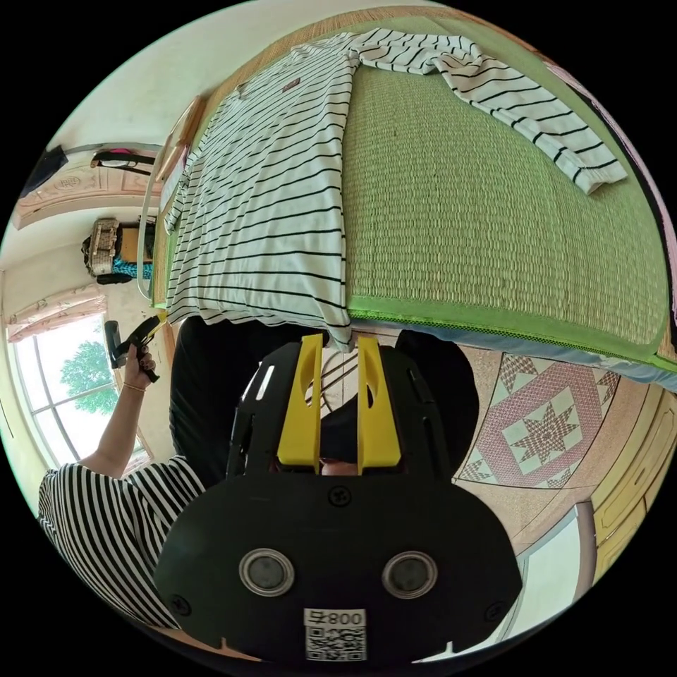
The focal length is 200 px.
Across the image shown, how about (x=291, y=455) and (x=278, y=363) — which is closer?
(x=291, y=455)

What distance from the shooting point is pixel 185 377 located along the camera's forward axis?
0.349m

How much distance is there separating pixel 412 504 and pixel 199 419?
423 mm

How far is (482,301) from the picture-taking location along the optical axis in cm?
12.1

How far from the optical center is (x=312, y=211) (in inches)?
6.92

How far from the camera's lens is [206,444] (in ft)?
0.946

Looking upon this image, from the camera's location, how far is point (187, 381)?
1.136 feet

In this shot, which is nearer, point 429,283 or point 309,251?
point 429,283

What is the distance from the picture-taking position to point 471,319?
0.129 m

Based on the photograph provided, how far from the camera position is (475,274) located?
0.121 meters

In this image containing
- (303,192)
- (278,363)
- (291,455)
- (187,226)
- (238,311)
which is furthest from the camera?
(187,226)

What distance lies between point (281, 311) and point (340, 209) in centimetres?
12.3

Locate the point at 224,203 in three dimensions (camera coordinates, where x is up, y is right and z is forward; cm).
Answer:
(24.4, -20.6, 26.0)

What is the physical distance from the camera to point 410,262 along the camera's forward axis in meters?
0.144

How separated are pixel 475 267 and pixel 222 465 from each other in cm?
42.5

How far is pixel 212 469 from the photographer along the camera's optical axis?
25.7 cm

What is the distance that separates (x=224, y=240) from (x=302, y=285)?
7.79 inches

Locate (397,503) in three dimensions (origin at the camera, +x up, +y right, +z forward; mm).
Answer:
(-44, 15, 42)

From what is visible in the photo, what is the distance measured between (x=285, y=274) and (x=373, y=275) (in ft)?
0.325

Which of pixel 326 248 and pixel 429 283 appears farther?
pixel 326 248

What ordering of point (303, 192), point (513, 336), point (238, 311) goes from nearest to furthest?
point (513, 336) → point (303, 192) → point (238, 311)

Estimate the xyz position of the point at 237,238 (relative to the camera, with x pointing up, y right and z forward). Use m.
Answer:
(0.152, -0.154, 0.243)

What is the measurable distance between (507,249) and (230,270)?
32.7cm
